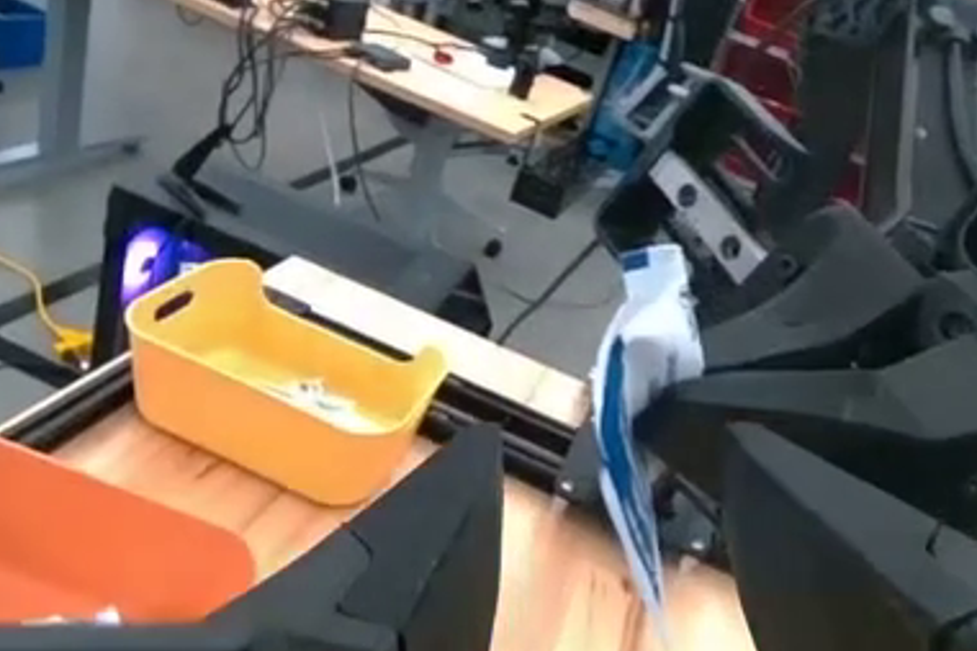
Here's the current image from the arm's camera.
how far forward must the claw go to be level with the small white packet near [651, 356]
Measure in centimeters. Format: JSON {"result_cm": 3.3}
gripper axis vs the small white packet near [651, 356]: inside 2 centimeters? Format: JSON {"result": true}
